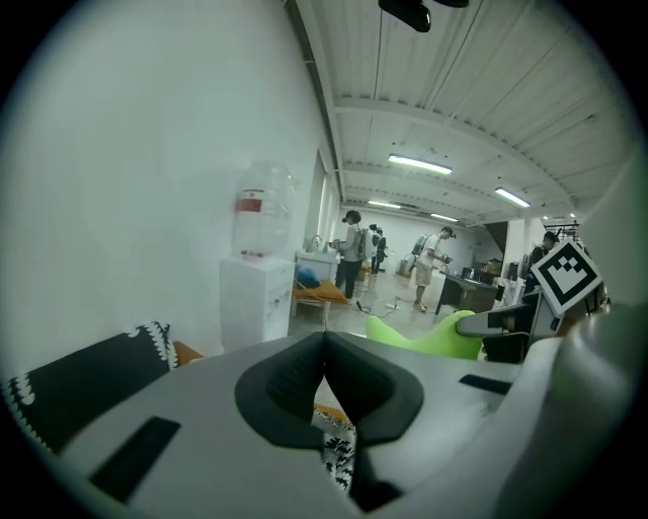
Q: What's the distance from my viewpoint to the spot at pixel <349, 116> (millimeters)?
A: 1825 millimeters
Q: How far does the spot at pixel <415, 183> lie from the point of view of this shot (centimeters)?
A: 359.2 centimeters
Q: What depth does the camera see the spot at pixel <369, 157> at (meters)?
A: 2.971 meters
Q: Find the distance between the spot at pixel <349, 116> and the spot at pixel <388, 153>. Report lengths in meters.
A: 1.240 meters
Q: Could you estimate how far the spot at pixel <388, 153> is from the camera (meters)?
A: 2.642 meters
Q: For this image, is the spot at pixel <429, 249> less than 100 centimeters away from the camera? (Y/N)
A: N
